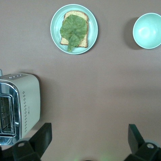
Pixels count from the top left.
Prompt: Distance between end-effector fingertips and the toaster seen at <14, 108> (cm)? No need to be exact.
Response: roughly 41cm

